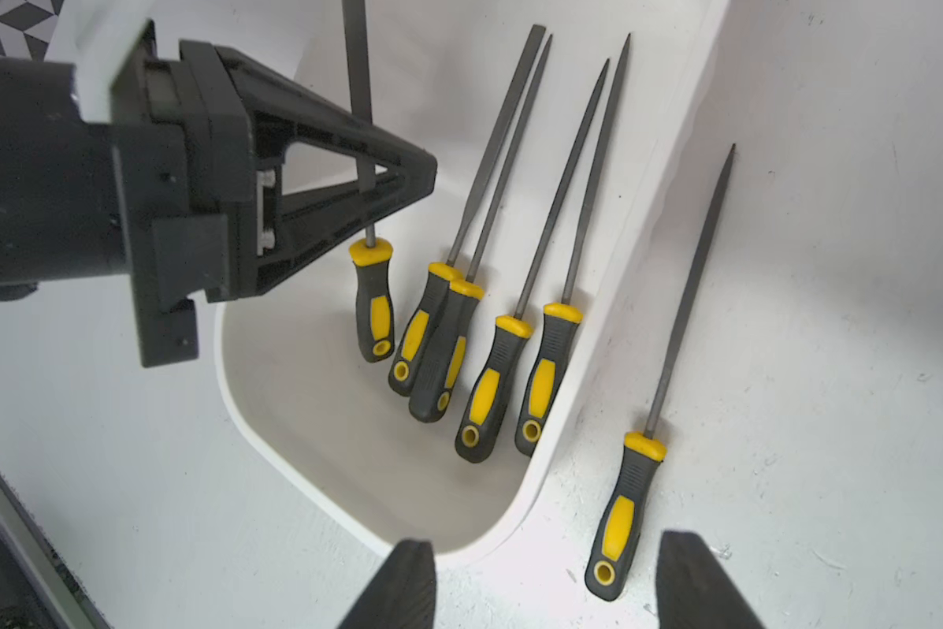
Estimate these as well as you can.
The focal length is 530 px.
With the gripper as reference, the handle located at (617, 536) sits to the right.
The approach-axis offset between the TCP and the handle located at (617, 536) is 0.07 m.
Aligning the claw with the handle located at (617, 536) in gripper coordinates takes 0.04 m to the right and 0.10 m down.
